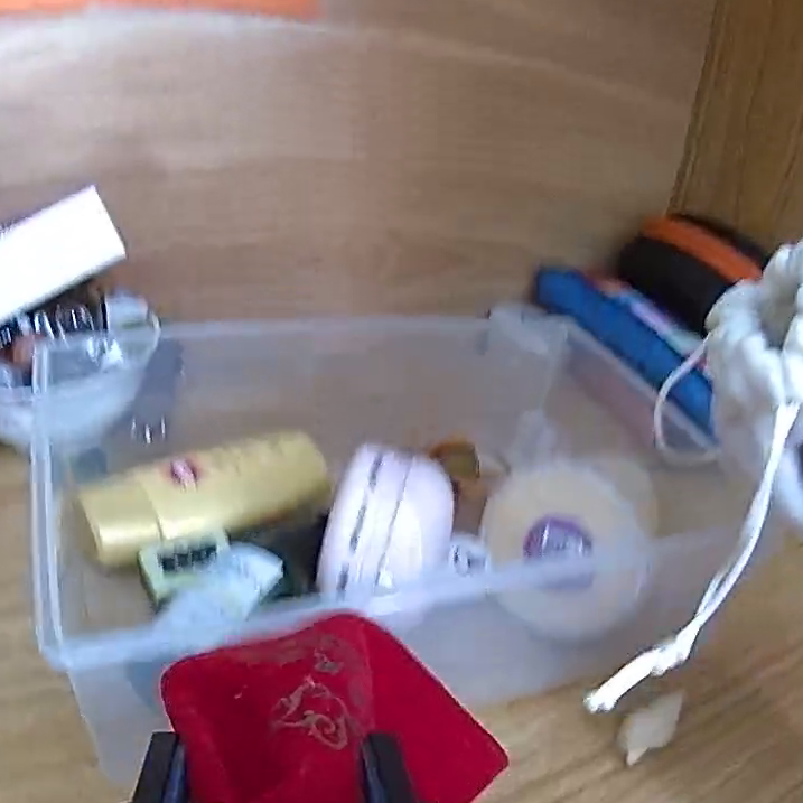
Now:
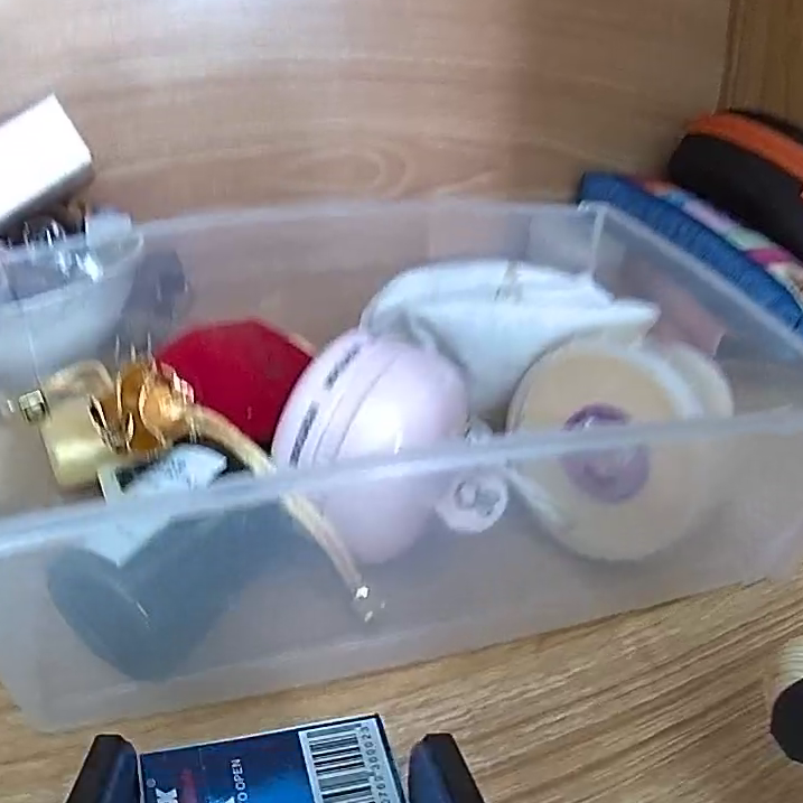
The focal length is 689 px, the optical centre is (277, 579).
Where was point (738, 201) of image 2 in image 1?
[680, 303]
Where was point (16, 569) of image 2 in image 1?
[143, 666]
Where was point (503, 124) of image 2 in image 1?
[477, 223]
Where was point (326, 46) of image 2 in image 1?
[330, 145]
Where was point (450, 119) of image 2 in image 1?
[431, 217]
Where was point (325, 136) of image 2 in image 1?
[319, 229]
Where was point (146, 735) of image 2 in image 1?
hidden
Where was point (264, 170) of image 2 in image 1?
[262, 259]
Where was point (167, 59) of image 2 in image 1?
[186, 148]
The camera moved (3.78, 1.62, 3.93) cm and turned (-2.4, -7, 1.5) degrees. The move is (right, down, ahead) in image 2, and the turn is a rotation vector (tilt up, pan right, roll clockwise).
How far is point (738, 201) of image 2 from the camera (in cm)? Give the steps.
Match in image 1: (680, 303)
Lens distortion: too large to triangulate
Depth by eye ≈ 29.2 cm
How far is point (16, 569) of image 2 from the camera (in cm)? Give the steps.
Match in image 1: (143, 666)
Lens distortion: too large to triangulate
Depth by eye ≈ 12.4 cm
